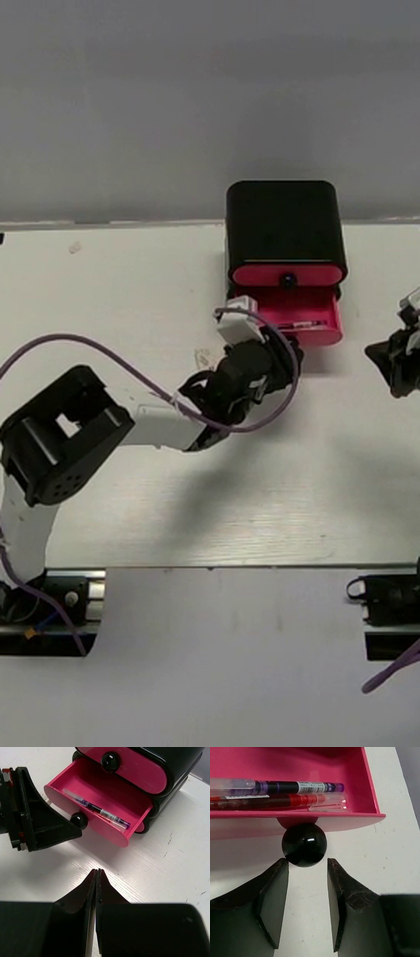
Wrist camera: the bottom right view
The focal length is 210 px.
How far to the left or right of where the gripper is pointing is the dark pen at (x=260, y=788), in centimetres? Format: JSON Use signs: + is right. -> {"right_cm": -3.1}
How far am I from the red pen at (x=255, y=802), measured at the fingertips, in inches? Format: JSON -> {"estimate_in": 2.1}
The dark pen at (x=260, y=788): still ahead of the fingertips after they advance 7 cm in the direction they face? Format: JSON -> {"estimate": false}
